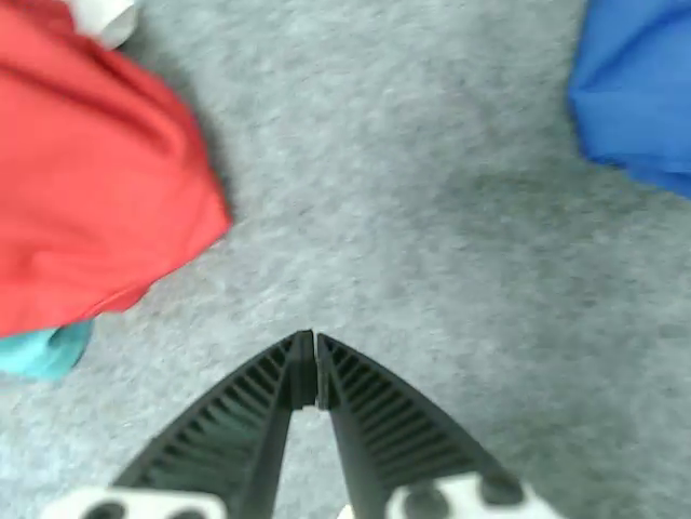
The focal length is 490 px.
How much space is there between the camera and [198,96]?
10.40 inches

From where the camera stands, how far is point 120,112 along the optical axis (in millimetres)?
222

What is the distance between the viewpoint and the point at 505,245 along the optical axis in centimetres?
24.7

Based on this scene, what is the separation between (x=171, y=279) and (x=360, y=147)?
124 millimetres

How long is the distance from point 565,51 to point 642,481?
0.215m

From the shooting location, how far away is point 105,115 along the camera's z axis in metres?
0.217

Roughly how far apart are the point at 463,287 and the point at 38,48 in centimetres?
21.9

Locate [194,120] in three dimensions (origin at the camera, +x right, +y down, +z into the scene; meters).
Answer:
(-0.079, -0.074, 0.259)

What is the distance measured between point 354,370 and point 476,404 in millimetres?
154

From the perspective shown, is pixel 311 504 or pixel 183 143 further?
pixel 311 504

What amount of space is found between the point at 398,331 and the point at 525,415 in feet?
0.244

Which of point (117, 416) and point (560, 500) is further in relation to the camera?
point (117, 416)

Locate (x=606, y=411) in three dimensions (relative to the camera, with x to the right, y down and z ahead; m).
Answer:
(0.129, 0.074, 0.240)

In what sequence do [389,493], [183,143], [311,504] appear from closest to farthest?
[389,493]
[183,143]
[311,504]

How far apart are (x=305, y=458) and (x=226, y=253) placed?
0.377ft

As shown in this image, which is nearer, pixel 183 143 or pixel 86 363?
pixel 183 143

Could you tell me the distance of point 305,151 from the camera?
0.258m

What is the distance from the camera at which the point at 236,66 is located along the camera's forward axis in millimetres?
262

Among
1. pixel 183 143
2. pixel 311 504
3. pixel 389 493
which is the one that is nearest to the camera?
pixel 389 493

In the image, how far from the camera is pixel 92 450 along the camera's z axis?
0.884 feet

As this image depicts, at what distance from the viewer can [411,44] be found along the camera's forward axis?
253mm

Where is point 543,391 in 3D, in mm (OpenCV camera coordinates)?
(99, 65, 243)

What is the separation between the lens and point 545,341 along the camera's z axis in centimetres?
24.4
